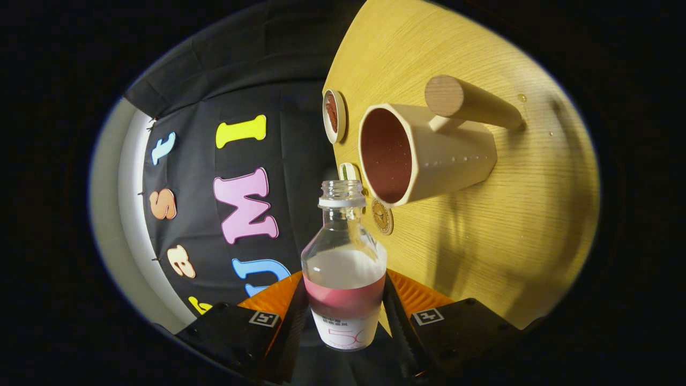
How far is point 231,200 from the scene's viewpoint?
652 mm

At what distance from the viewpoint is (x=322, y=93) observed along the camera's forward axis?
0.734 m

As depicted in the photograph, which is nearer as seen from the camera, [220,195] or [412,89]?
[412,89]

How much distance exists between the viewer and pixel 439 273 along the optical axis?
244 mm

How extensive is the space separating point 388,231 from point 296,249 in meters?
0.483

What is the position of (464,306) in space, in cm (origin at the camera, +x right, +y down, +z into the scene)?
(6.6, 6.9, 6.4)

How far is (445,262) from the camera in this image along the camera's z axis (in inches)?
9.09

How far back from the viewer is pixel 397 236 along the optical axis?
14.10 inches

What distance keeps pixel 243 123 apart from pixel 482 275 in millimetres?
1022

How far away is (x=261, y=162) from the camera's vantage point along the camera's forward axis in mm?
692

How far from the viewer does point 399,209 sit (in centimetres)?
34.0

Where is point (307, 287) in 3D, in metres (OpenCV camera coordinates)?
(-0.029, 0.072, 0.109)

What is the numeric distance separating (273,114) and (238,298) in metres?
1.079

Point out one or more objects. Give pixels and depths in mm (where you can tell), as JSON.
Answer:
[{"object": "thick wooden handle", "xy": [469, 101], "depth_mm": 55}, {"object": "cream cup", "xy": [423, 153], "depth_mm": 100}, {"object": "small round wooden disc", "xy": [382, 217], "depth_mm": 404}, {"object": "small round coaster", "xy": [334, 115]}, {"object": "clear uncapped bottle", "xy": [343, 258]}, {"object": "wooden table", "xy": [509, 224]}]

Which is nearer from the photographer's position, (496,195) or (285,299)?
(285,299)

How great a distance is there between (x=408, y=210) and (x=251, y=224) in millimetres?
648

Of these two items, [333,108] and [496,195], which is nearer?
[496,195]

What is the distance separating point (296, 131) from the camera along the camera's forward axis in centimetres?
73.1
